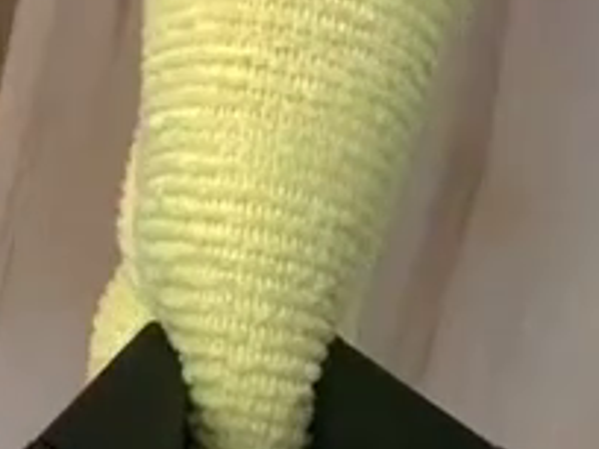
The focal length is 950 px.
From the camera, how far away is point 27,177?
5.62 inches

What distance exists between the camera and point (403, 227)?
0.592 feet

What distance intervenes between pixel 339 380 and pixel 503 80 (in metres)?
0.11

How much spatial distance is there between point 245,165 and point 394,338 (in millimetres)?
97

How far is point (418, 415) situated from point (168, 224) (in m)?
0.03

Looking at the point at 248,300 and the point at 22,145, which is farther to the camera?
the point at 22,145

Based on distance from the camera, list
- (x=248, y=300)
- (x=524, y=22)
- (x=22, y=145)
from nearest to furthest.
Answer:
(x=248, y=300), (x=22, y=145), (x=524, y=22)

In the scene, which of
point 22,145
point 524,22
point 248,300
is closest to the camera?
point 248,300

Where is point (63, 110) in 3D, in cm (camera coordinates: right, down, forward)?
(-3.7, -1.8, 14.4)

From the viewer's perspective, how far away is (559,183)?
19.9 centimetres

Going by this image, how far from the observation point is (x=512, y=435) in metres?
0.20

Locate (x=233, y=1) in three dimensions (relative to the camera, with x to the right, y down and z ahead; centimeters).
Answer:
(-0.7, -2.2, 9.4)

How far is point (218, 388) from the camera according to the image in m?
0.09

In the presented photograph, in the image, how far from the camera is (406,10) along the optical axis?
0.10 m

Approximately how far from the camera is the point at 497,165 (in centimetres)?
19.0

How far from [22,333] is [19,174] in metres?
0.03

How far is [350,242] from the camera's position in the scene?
9.8cm

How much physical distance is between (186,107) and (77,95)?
5.5cm

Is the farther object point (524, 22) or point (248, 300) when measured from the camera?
point (524, 22)

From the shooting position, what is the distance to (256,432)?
0.09m

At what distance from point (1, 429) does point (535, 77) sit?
0.12 m

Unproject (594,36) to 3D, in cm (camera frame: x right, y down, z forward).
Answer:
(5.7, -3.7, 19.7)
